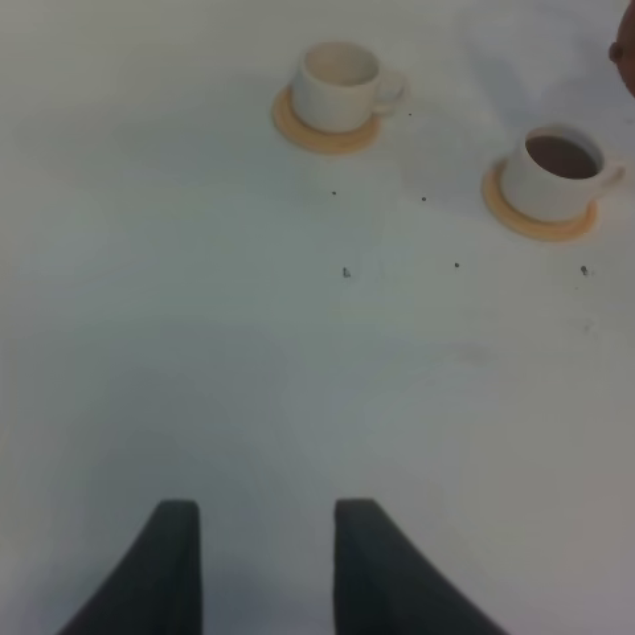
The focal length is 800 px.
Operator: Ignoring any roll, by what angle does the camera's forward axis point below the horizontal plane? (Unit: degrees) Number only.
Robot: 51
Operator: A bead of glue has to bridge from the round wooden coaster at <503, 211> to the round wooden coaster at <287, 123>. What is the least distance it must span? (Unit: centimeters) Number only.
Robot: 7.2
